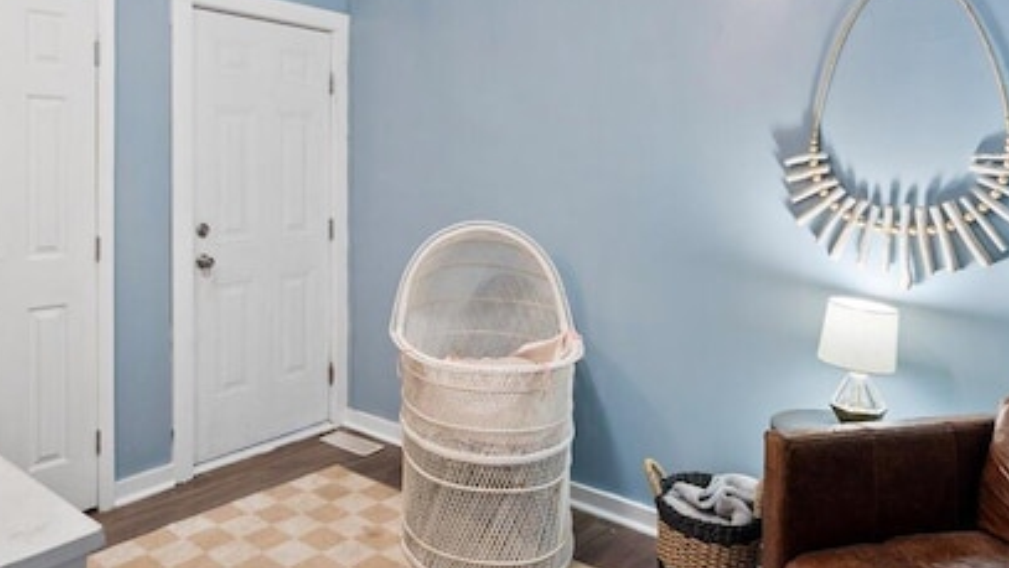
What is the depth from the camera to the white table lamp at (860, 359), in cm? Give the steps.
Edges: (865, 299), (847, 423)
True size parallel to the image plane ≈ 33.8 cm
Apparent size = √((865 − 847)² + (423 − 299)²) = 125 px
Focal length ≈ 760 px
Distance from the camera = focal length × true size / apparent size = 760 × 33.8 / 125 = 205.5 cm
